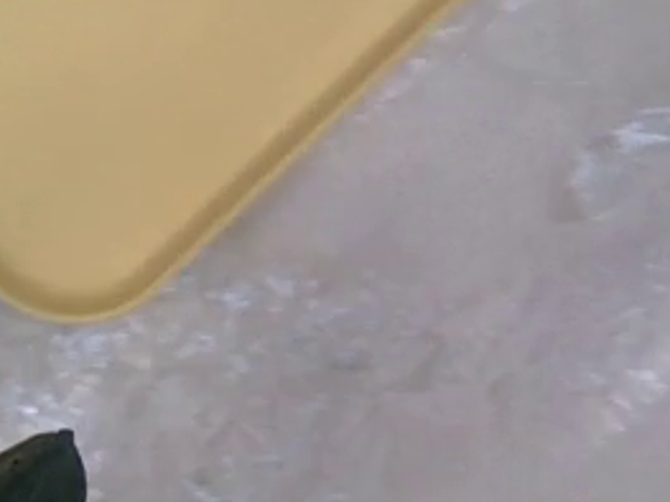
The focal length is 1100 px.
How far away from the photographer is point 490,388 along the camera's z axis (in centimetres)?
37.1

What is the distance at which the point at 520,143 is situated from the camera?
1.192 ft

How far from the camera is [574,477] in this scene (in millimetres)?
376

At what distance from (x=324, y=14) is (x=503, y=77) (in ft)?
0.203

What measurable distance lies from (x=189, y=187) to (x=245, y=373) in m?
0.063

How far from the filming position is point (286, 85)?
1.162 ft

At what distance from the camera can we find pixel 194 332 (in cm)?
36.2

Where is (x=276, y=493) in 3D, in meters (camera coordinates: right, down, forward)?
(-0.018, 0.081, 0.369)

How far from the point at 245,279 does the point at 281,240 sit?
0.056 ft

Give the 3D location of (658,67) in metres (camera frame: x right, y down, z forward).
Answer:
(0.111, -0.062, 0.364)

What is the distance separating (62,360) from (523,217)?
0.157 metres

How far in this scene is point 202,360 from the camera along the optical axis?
1.193ft

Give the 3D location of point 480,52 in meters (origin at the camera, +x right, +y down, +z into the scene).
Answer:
(0.049, -0.065, 0.360)

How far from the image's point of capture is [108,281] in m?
0.357

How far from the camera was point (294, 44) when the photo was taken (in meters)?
0.353

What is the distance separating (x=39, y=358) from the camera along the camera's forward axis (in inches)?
14.17

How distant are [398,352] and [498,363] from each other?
0.034 metres

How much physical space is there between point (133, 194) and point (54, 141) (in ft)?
0.094
